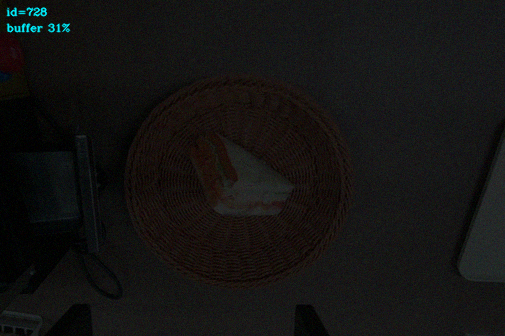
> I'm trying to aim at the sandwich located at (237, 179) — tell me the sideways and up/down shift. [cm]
Jog 2.9 cm right and 4.0 cm up.
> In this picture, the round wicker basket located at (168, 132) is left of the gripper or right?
Left, I think.
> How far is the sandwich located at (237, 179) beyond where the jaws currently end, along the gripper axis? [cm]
20.1 cm more.
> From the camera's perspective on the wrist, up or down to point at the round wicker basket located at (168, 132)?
Go up to aim at the round wicker basket located at (168, 132).
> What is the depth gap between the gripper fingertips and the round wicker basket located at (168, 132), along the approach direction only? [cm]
Approximately 30.5 cm.
